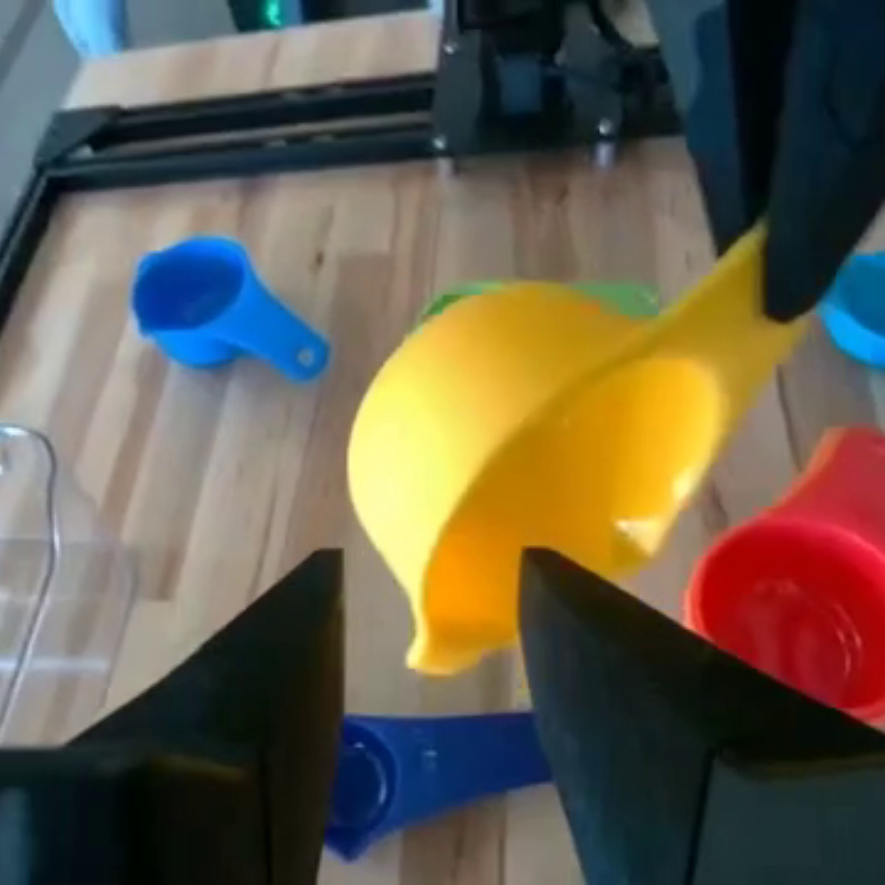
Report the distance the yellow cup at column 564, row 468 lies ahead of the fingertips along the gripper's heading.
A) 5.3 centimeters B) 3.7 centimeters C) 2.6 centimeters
A) 5.3 centimeters
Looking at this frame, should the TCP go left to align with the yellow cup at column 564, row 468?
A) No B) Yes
A) No
